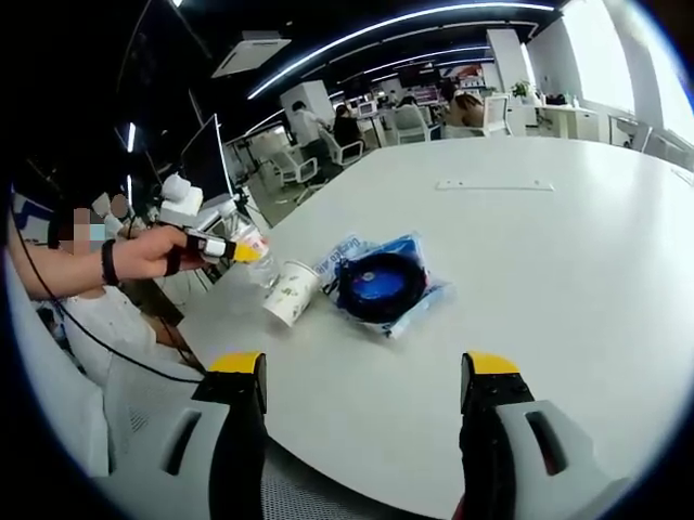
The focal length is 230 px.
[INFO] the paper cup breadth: 5.1 cm
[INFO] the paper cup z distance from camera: 30.0 cm
